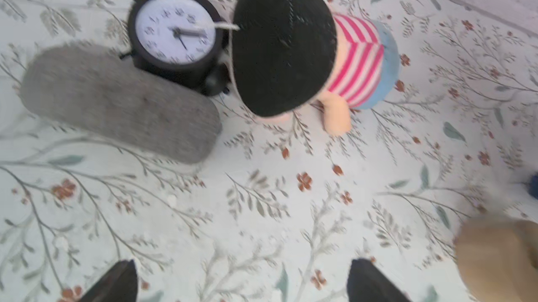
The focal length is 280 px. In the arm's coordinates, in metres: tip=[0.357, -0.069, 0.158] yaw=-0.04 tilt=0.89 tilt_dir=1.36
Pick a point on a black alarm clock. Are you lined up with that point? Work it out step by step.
Black alarm clock: pixel (178, 41)
Where the gripper would land if lowered vertically: (211, 255)
Offset right in the picture ≈ -0.042 m
Offset up in the picture ≈ 0.167 m
Picture right, in the arm's axes = (cos(yaw), sin(yaw)) = (cos(-0.04), sin(-0.04)) = (0.999, -0.040)
Picture up, in the arm's axes = (-sin(yaw), cos(yaw)) = (0.040, 0.999)
Move = offset right * picture right + offset up * picture up = -0.042 * (0.999, -0.040) + 0.167 * (0.040, 0.999) = (-0.035, 0.169) m
Target = tip + move = (0.357, -0.069) + (-0.035, 0.169) = (0.322, 0.100) m
Distance to move = sqrt((-0.035)^2 + 0.169^2) = 0.173 m
Lined up (within 0.02 m)? 0.173 >= 0.02, so no
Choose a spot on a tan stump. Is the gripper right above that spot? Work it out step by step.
Tan stump: pixel (501, 247)
Where the gripper would land if lowered vertically: (211, 255)
Offset right in the picture ≈ 0.247 m
Offset up in the picture ≈ 0.004 m
Picture right, in the arm's axes = (cos(yaw), sin(yaw)) = (cos(-0.04), sin(-0.04)) = (0.999, -0.040)
Picture up, in the arm's axes = (-sin(yaw), cos(yaw)) = (0.040, 0.999)
Move = offset right * picture right + offset up * picture up = 0.247 * (0.999, -0.040) + 0.004 * (0.040, 0.999) = (0.247, -0.006) m
Target = tip + move = (0.357, -0.069) + (0.247, -0.006) = (0.604, -0.075) m
Distance to move = sqrt(0.247^2 + (-0.006)^2) = 0.247 m
Lined up (within 0.02 m)? 0.247 >= 0.02, so no
